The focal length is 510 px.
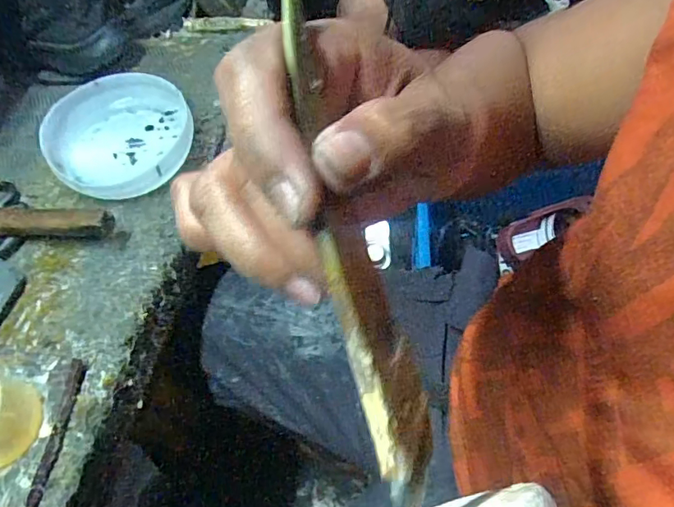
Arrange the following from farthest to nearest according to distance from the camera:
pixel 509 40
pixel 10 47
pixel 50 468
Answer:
pixel 10 47 > pixel 50 468 > pixel 509 40

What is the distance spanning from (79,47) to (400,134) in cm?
60.9

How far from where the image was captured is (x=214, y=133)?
0.568 m

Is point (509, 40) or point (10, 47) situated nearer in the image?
point (509, 40)

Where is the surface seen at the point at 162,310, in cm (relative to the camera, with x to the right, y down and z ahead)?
(-16.3, 5.3, 47.8)

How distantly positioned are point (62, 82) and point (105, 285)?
1.032ft

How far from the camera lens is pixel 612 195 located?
0.278 meters

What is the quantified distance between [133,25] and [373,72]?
0.659m

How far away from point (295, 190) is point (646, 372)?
0.232 m

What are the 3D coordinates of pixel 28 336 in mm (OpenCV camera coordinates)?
(-272, 73, 453)

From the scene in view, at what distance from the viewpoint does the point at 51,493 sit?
0.391 metres

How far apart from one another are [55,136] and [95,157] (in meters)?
0.044

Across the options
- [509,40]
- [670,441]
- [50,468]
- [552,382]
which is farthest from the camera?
[50,468]

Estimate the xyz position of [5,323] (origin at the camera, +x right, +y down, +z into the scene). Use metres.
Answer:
(-0.295, 0.062, 0.457)

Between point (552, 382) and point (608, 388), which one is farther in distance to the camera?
point (552, 382)

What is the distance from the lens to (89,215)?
462mm

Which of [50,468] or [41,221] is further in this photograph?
[41,221]

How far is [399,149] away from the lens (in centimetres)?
13.8

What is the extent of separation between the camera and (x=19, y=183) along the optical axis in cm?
53.4

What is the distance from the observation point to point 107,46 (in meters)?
0.622

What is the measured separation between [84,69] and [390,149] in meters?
0.622

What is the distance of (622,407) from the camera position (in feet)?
0.890

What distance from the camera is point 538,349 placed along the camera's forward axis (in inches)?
13.16
